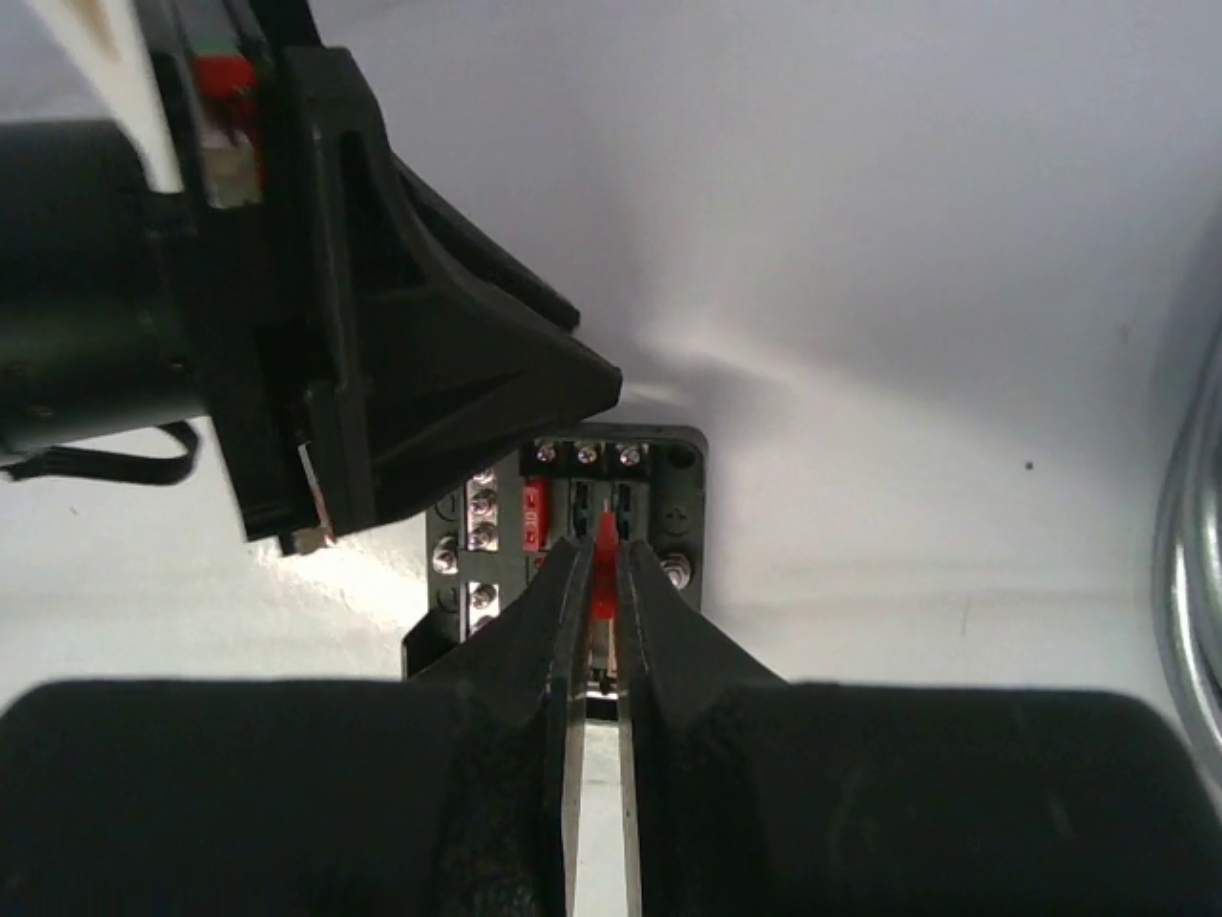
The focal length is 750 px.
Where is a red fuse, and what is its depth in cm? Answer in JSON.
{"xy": [537, 486], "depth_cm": 21.5}
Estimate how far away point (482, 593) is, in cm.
22.6
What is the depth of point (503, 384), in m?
0.182
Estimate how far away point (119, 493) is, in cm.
27.3
